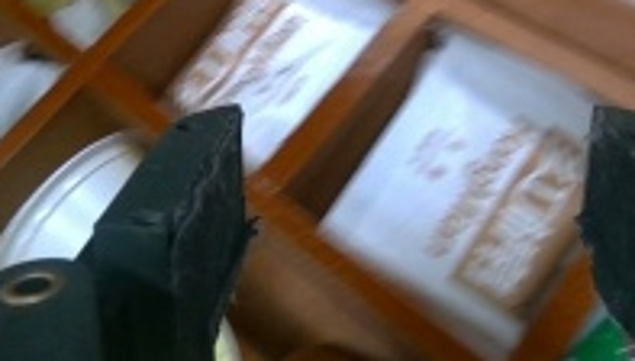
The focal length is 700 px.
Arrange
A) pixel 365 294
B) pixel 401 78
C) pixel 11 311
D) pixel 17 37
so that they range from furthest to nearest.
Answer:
pixel 17 37
pixel 401 78
pixel 365 294
pixel 11 311

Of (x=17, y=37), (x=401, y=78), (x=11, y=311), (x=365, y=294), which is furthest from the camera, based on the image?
(x=17, y=37)

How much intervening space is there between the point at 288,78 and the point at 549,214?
0.241ft

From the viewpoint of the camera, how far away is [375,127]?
0.531ft

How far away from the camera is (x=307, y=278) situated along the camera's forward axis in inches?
5.91

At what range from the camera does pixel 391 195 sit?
0.15 m

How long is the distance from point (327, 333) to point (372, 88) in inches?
2.11

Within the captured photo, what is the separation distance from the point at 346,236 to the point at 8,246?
7.9cm

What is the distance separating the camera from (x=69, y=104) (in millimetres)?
178

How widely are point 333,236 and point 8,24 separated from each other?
0.381ft

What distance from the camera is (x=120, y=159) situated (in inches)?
6.95

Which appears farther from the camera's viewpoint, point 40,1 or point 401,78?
point 40,1

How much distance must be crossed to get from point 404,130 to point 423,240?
25 millimetres

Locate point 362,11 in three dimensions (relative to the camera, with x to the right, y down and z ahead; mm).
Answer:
(12, -43, 176)

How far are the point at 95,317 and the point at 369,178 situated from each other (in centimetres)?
9.7

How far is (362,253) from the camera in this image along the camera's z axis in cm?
15.2

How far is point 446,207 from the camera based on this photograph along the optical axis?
0.15 m

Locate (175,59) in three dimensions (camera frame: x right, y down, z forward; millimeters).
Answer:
(-39, -33, 192)

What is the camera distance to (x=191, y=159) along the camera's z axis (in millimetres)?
86

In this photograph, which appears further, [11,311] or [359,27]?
[359,27]

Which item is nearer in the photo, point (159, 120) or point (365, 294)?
point (365, 294)

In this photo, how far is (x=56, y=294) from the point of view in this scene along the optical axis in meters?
0.07

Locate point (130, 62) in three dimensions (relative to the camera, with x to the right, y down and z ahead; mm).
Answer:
(-49, -31, 184)
